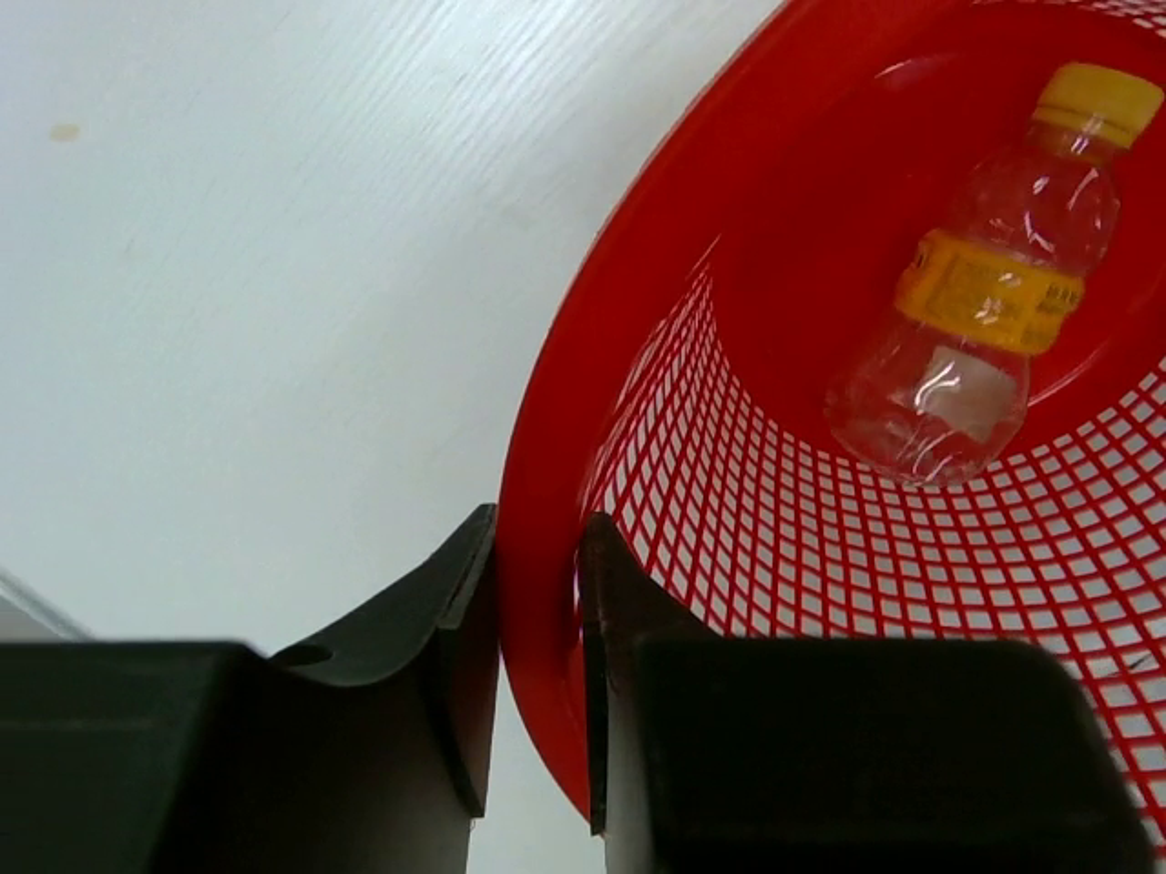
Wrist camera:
width across the orange label ... 1 inch
the small stubby plastic bottle z-depth ... 9 inches
